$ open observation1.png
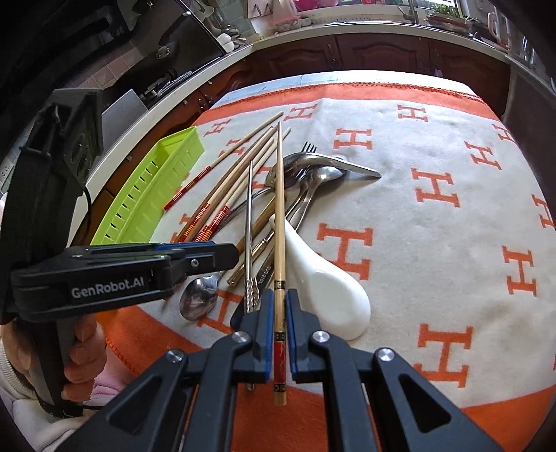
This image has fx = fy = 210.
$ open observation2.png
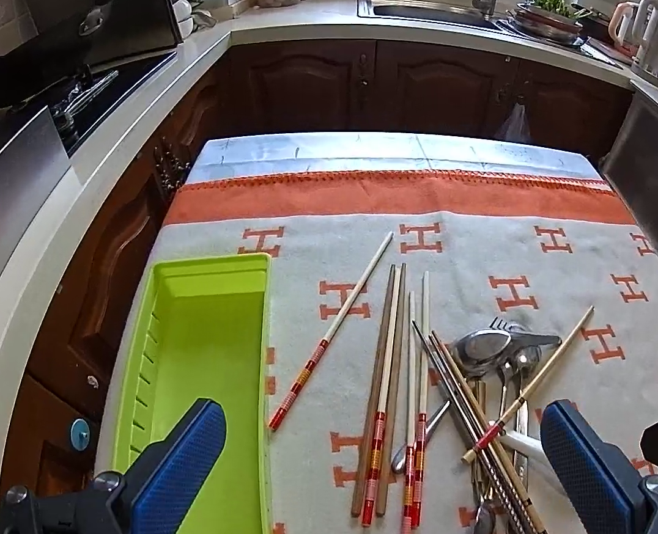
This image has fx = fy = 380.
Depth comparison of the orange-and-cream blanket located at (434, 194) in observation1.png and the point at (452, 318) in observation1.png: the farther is the orange-and-cream blanket located at (434, 194) in observation1.png.
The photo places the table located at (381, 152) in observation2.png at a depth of 52.9 centimetres.
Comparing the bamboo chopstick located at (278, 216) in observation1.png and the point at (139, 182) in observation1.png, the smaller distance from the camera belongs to the bamboo chopstick located at (278, 216) in observation1.png.
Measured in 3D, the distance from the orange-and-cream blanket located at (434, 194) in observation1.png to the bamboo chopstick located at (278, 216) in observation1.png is 14.6 centimetres.
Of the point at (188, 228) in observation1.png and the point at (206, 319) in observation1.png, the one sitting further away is the point at (188, 228) in observation1.png.
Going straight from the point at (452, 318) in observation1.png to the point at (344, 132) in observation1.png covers 23.4 centimetres.
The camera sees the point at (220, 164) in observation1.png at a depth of 28.4 centimetres.
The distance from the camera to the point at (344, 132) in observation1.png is 23.4 centimetres.
